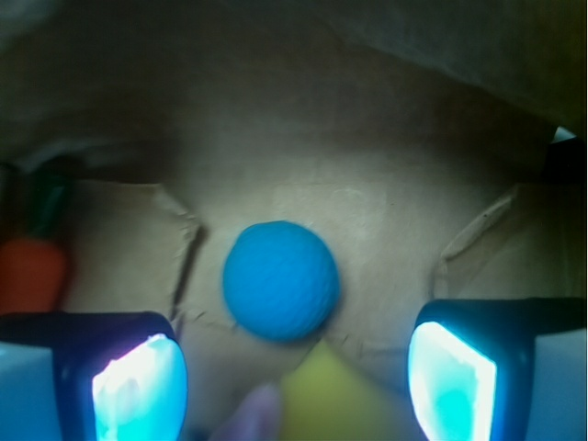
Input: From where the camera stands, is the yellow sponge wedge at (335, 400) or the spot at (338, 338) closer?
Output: the yellow sponge wedge at (335, 400)
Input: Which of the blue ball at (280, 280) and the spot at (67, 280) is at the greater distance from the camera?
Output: the spot at (67, 280)
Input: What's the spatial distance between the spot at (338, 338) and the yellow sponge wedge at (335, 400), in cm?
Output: 3.0 centimetres
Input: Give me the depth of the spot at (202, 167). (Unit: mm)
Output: 144 millimetres
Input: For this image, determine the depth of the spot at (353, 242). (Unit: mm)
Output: 125 millimetres
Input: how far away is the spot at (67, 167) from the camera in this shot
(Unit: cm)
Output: 14.9 centimetres
